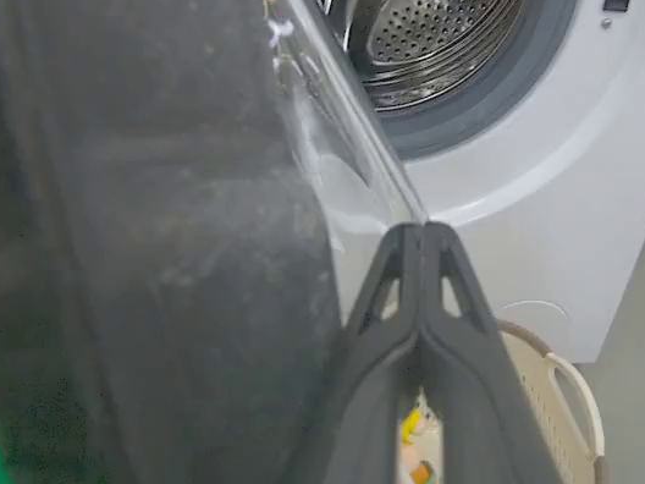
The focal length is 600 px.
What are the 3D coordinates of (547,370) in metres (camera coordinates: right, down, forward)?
(0.219, 0.129, 0.566)

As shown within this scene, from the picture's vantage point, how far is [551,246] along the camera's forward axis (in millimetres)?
591

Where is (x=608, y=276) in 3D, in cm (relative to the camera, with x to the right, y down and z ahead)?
(31.0, 4.0, 61.4)

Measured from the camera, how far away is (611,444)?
0.663 meters

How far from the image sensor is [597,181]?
1.759 feet

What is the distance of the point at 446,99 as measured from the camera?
0.544m

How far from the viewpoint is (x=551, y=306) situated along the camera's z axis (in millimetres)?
643

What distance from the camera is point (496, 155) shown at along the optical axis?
0.546m

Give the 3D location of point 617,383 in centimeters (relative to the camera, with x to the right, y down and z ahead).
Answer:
(37.7, 18.6, 72.8)

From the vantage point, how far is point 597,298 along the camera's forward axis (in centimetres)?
63.4

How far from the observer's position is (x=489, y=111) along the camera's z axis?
520 mm

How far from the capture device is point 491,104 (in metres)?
0.517
